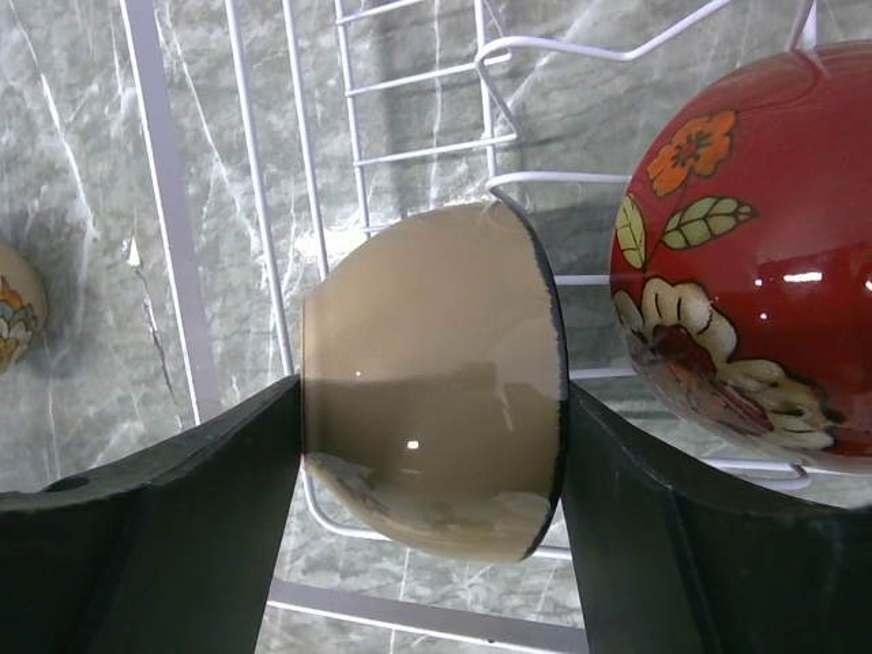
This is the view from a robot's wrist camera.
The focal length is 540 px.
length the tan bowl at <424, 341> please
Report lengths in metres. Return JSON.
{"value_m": 0.093}
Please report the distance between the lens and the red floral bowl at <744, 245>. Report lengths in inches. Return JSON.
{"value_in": 4.4}
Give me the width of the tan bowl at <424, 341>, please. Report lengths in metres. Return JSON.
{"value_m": 0.066}
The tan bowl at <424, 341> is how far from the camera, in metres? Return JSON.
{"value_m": 0.128}
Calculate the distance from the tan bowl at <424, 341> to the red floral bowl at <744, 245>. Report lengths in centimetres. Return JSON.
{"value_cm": 7.3}
